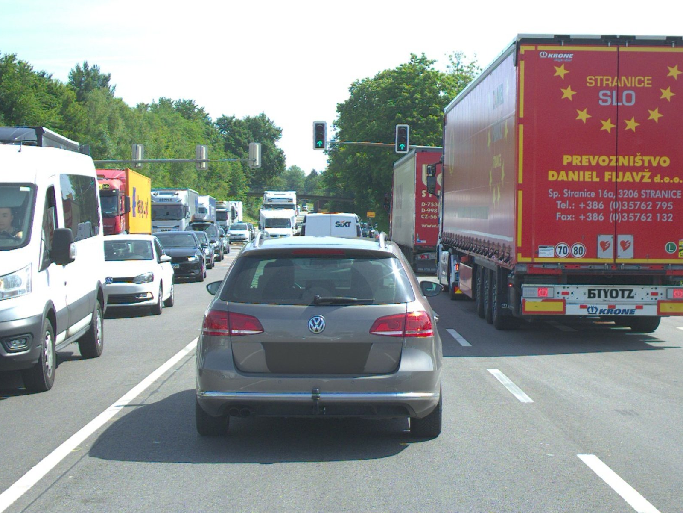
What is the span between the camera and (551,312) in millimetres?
18515

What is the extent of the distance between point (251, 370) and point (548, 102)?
9792 mm

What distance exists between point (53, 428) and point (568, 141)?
29.9ft

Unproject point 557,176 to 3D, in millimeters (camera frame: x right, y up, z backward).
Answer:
(2710, 1000, -18343)

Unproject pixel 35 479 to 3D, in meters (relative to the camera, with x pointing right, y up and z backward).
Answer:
(-1.84, -1.33, -8.82)

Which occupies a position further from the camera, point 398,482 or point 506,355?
point 506,355

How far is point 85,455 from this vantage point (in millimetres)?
9791

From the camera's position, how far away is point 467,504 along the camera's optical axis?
27.0 feet

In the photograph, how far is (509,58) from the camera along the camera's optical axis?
21.0 meters

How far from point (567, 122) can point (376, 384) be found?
31.6 ft

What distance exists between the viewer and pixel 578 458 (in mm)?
9802

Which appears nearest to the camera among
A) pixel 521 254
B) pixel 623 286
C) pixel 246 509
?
pixel 246 509

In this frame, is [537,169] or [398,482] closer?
[398,482]

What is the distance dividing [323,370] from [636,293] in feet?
33.1

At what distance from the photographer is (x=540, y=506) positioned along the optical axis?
26.7 ft

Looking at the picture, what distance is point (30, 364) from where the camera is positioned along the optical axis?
13.8m

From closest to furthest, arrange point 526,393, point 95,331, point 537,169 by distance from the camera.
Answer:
1. point 526,393
2. point 95,331
3. point 537,169

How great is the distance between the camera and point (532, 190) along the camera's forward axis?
59.2 ft

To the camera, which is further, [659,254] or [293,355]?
[659,254]

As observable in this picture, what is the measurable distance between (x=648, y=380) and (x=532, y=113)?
14.9 feet

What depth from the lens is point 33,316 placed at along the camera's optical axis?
13.8 metres

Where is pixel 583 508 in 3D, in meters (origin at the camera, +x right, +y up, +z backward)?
(1.33, -1.37, -8.04)

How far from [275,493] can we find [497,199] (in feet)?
49.0
